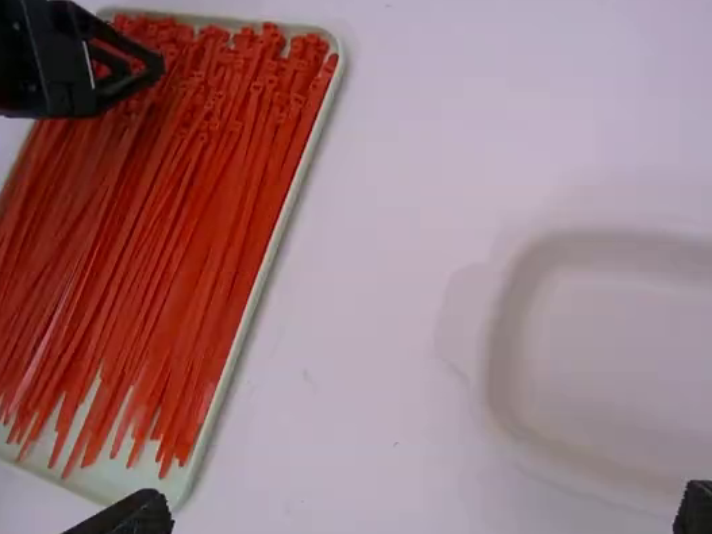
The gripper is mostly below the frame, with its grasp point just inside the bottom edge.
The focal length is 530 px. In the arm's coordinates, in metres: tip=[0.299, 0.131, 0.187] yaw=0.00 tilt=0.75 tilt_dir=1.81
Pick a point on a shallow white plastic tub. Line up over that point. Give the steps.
Shallow white plastic tub: pixel (664, 249)
Where the gripper would land: (512, 482)
Gap right in the picture ~ 0.093 m
Gap up in the picture ~ 0.124 m
Picture right, in the arm's axes = (cos(yaw), sin(yaw)) = (cos(0.00), sin(0.00)) = (1.000, 0.000)
Picture up, in the arm's axes = (-sin(yaw), cos(yaw)) = (0.000, 1.000)
Move = gap right * picture right + gap up * picture up = 0.093 * (1.000, 0.000) + 0.124 * (0.000, 1.000) = (0.093, 0.124) m
Goal = tip + move = (0.299, 0.131) + (0.093, 0.124) = (0.392, 0.255) m
Distance to move = sqrt(0.093**2 + 0.124**2) = 0.155 m
Lined up to begin with (within 0.02 m)? 0.155 >= 0.02, so no
